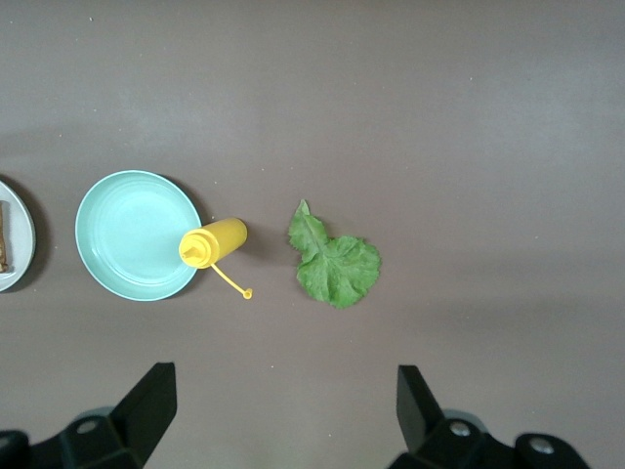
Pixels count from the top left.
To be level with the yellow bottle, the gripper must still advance 27 centimetres.
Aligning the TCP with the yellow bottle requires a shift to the left.
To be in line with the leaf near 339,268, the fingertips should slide 5 centimetres right.
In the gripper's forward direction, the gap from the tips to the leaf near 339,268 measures 40 centimetres.
